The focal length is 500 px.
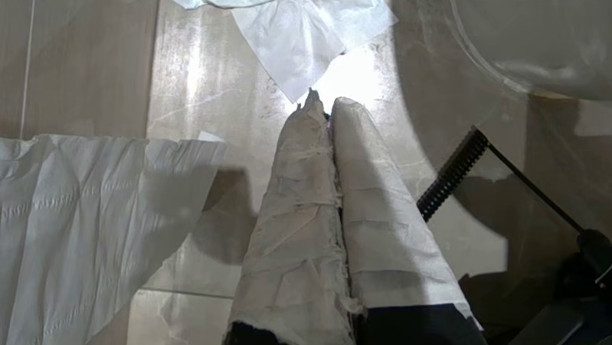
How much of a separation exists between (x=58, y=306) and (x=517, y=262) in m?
0.569

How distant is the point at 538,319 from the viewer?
0.446 m

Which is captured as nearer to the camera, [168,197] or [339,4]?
[168,197]

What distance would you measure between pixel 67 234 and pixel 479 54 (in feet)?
1.770

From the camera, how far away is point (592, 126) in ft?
2.063

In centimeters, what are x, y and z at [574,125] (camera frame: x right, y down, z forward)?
(32.9, -5.9, 62.6)

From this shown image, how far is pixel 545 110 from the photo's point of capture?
2.038 ft

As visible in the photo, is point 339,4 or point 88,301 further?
point 339,4

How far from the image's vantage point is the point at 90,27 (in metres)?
0.396

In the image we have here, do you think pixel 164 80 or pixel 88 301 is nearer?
pixel 88 301

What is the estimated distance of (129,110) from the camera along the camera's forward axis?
52.0 cm

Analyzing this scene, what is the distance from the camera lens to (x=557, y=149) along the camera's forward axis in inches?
24.65

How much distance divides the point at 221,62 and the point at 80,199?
1.363 feet

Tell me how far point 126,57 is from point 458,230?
435 millimetres

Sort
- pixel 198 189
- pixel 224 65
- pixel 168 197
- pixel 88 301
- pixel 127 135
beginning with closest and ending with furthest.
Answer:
pixel 88 301, pixel 168 197, pixel 198 189, pixel 127 135, pixel 224 65

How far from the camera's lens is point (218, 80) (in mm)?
586

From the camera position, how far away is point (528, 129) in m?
0.621

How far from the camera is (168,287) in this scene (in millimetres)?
613

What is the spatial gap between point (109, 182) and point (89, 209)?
21mm

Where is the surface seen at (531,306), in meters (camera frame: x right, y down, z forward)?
(0.278, 0.165, 0.641)

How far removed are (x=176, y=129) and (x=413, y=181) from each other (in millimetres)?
294

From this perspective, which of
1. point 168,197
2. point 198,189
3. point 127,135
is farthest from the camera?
point 127,135

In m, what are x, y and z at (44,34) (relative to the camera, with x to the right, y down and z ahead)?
(-0.182, -0.096, 0.327)
